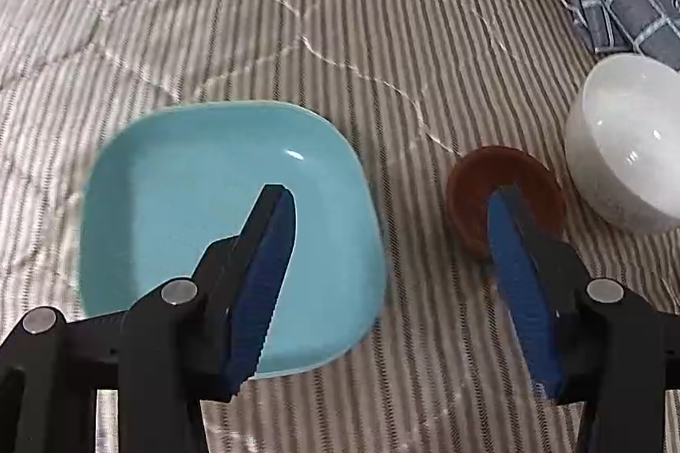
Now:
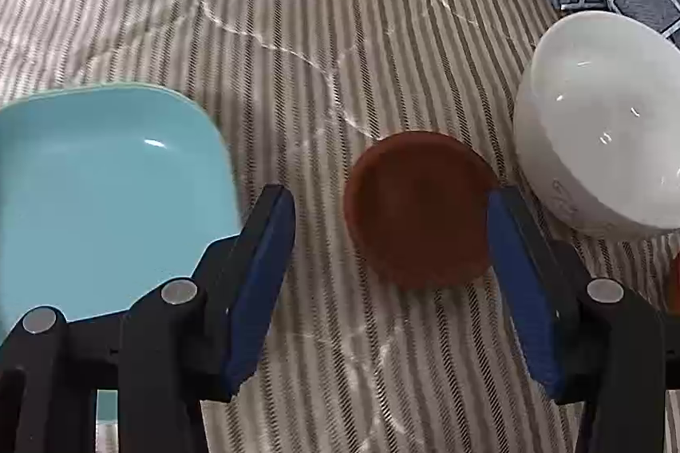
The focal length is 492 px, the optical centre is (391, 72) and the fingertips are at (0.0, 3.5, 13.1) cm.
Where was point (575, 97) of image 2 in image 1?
[614, 122]
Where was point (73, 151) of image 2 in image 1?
[211, 160]
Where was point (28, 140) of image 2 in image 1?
[162, 149]
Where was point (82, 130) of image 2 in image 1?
[218, 141]
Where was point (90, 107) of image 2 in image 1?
[225, 120]
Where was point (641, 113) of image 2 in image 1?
[663, 136]
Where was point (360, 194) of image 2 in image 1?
[457, 193]
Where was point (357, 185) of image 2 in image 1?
[454, 187]
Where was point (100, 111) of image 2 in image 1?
[235, 124]
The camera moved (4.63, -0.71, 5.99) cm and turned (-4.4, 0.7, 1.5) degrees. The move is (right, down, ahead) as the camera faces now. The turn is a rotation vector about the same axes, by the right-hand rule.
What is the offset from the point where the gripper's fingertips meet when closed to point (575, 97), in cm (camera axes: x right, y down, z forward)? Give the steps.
Same point in image 1: (614, 122)
Lens distortion: too large to triangulate
Estimated depth ≈ 25.5 cm
Right of the camera ≈ 10.1 cm
Down from the camera ≈ 1.4 cm
From the fingertips = (right, down, depth) − fingertips = (10.1, 1.4, 25.5) − (0.0, 3.5, 13.1) = (10.1, -2.1, 12.4) cm
If I closed now, would that point be between the fingertips? no
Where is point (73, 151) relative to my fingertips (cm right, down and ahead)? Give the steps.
Same point in image 1: (211, 160)
Lens distortion: too large to triangulate
Estimated depth ≈ 19.5 cm
Right of the camera ≈ -15.0 cm
Down from the camera ≈ 3.7 cm
From the fingertips = (right, down, depth) − fingertips = (-15.0, 3.7, 19.5) − (0.0, 3.5, 13.1) = (-15.0, 0.2, 6.4) cm
If I closed now, would that point be between the fingertips? no
